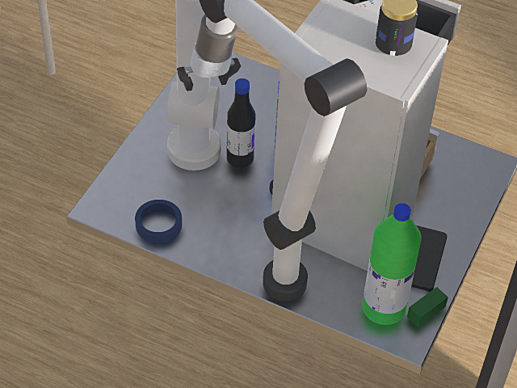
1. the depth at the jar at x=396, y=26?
The jar at x=396, y=26 sits about 2.15 metres away.
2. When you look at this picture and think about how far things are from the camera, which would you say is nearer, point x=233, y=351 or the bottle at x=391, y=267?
The bottle at x=391, y=267 is nearer the lens.
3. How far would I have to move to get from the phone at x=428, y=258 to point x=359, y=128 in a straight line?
About 0.43 metres apart.
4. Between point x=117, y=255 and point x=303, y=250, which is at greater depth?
Point x=117, y=255 lies farther out.
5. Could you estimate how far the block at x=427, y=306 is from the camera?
The depth is 2.45 metres.
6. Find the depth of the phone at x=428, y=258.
2.56 metres or so.
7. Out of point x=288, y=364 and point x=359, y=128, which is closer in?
Point x=359, y=128 is in front.
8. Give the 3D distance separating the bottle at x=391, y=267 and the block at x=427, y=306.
The distance is about 0.18 metres.
